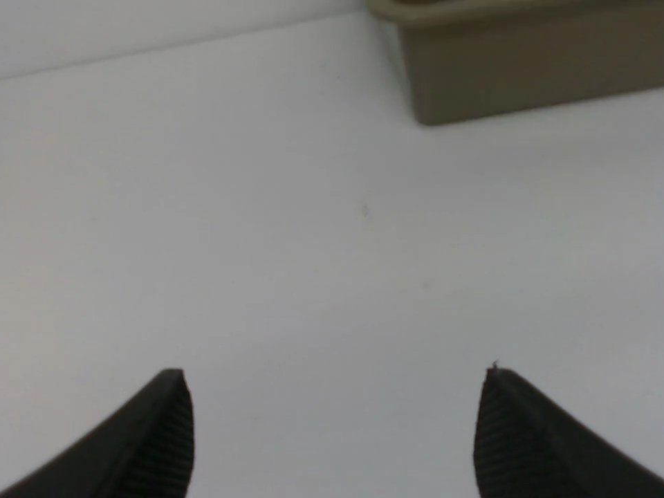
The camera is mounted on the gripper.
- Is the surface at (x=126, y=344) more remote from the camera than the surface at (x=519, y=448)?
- Yes.
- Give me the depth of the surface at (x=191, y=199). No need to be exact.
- 41 cm.
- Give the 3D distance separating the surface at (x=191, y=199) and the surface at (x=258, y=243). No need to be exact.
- 7 cm.
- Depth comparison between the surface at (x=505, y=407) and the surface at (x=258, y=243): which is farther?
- The surface at (x=258, y=243).
